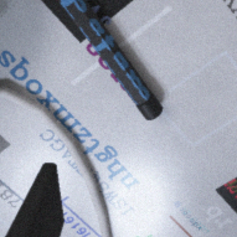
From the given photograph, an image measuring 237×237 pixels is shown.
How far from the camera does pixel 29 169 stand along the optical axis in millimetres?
218

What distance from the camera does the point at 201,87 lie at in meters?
0.183

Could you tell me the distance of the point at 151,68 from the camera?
18.2cm

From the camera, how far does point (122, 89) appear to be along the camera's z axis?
0.619 feet

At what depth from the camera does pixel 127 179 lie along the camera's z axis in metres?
0.214

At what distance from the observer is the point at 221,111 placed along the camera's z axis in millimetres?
188

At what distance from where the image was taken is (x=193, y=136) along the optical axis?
0.196 meters

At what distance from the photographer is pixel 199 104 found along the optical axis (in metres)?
0.188

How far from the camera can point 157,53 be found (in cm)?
17.8
